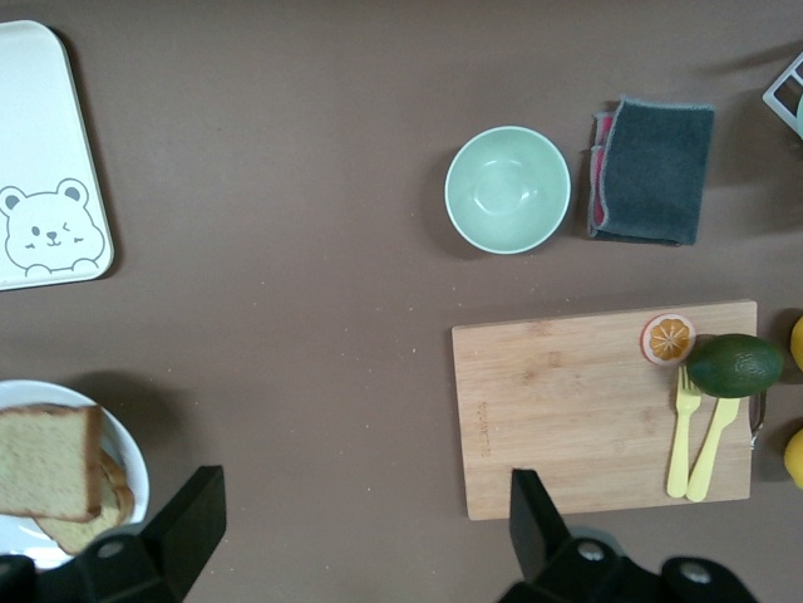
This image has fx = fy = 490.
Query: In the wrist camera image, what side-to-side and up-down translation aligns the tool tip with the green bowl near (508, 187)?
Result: 0.12 metres to the right, 0.14 metres up
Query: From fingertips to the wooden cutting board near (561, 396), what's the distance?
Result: 0.42 metres
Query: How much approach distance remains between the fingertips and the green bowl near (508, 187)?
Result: 0.35 metres
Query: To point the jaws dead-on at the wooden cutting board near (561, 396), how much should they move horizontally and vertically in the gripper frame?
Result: 0.19 metres to the right, 0.09 metres down
